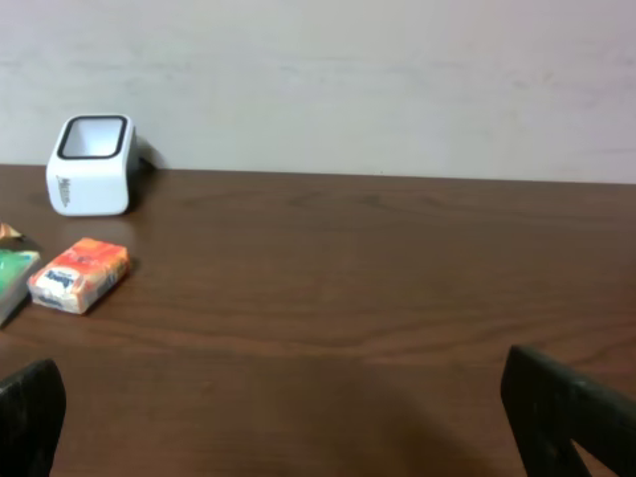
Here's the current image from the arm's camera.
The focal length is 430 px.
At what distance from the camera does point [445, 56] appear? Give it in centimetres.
53.5 centimetres
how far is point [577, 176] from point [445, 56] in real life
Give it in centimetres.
25.8 centimetres
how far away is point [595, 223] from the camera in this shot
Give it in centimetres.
52.7 centimetres
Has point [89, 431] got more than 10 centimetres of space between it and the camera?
yes
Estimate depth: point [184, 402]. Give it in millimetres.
275 millimetres
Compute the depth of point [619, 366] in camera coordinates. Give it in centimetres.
33.3 centimetres
